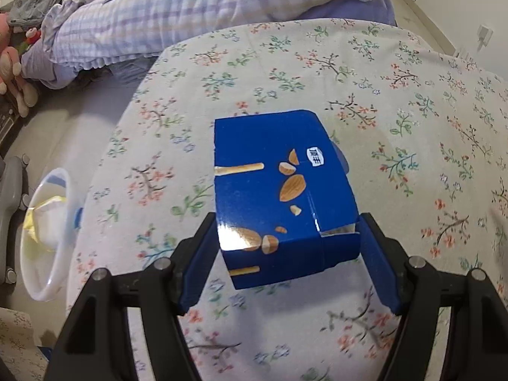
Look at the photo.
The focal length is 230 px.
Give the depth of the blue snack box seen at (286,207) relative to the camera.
11 centimeters.
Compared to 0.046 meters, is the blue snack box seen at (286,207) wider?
yep
